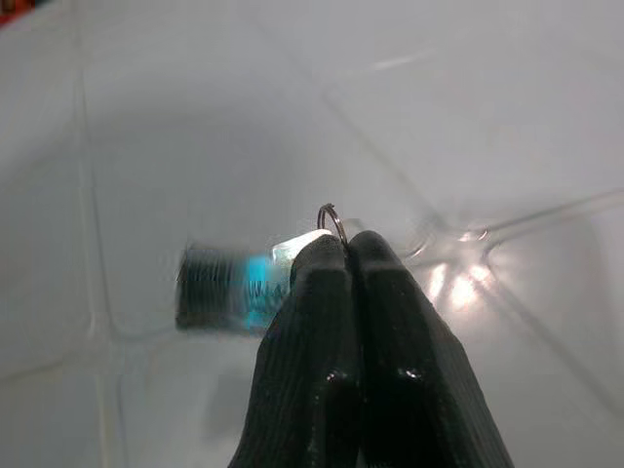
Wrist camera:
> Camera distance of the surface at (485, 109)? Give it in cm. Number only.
14.6
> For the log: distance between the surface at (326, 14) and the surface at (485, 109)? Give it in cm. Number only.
11.9
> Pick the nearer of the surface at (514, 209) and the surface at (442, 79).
surface at (514, 209)
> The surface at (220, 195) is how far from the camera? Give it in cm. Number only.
13.4
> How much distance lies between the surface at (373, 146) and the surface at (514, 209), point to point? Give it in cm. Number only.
5.1
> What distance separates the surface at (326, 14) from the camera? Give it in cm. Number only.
21.9
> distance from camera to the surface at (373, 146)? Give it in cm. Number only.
14.2
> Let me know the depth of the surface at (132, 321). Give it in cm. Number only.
10.9
